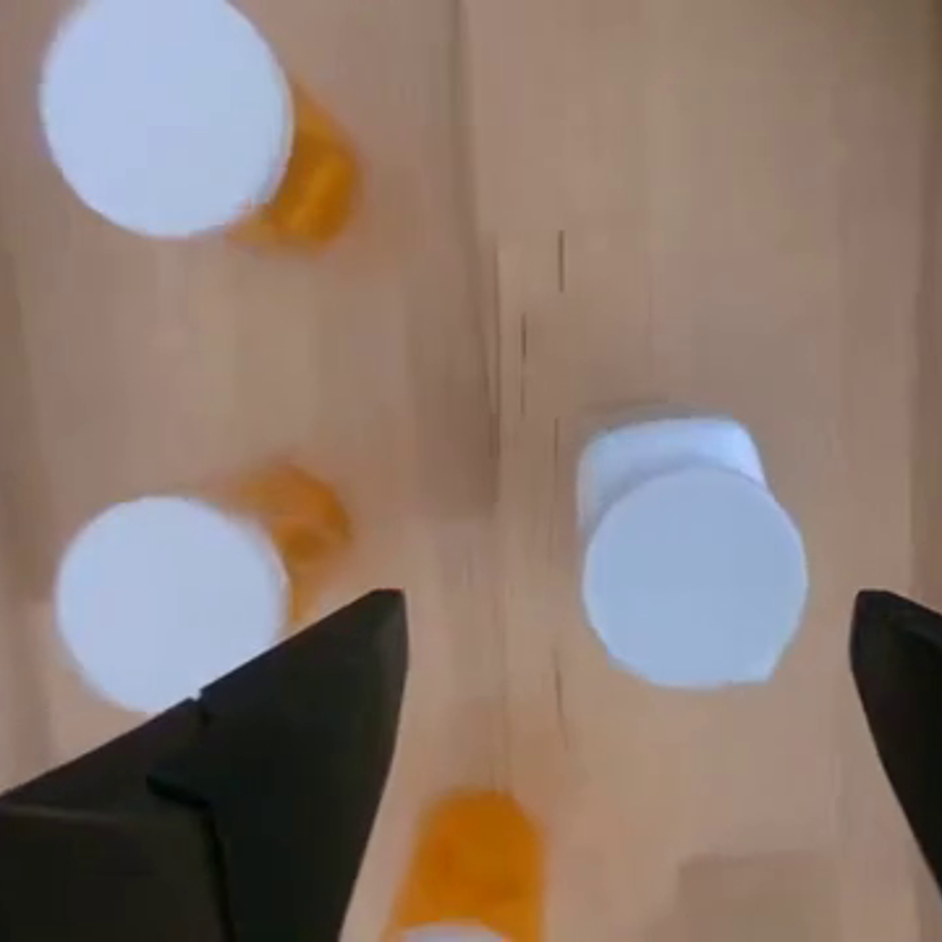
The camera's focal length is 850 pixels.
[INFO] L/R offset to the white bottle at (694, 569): 0.013 meters right
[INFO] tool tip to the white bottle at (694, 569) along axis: 0.032 meters
